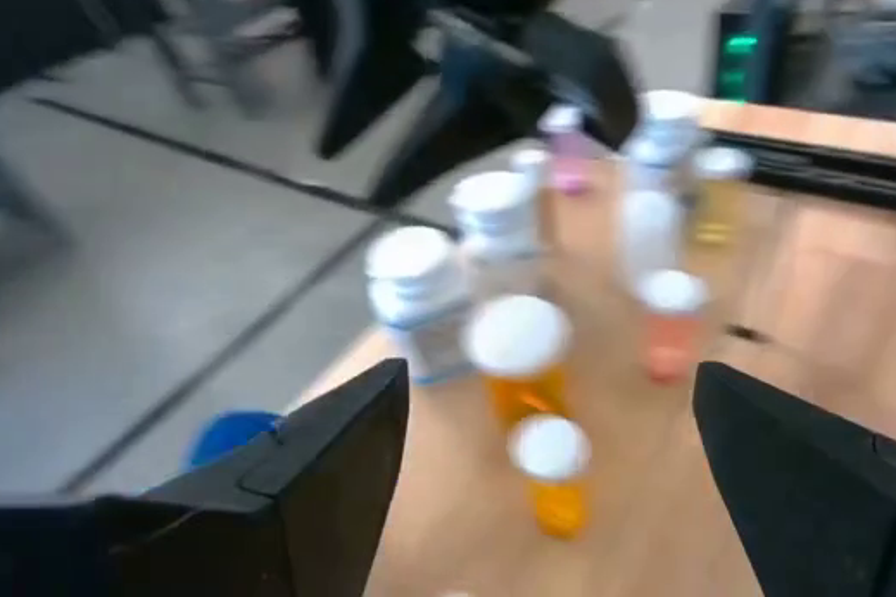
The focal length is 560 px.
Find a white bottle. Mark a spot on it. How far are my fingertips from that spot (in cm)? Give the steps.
Where the fingertips would meet: pixel (564, 388), depth ≈ 11.0 cm
White bottle: pixel (492, 201), depth ≈ 30.4 cm
Ahead = object depth − fingertip depth = 30.4 − 11.0 = 19.4 cm
Right of the fingertips ≈ -2.1 cm
Down from the fingertips ≈ -6.8 cm
Straight-line distance = √(ahead² + right² + down²) = √(19.4² + (-2.1)² + (-6.8)²) = 20.7 cm
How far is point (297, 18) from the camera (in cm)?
330.1
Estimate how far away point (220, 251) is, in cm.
221.9
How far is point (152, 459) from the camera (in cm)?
151.6
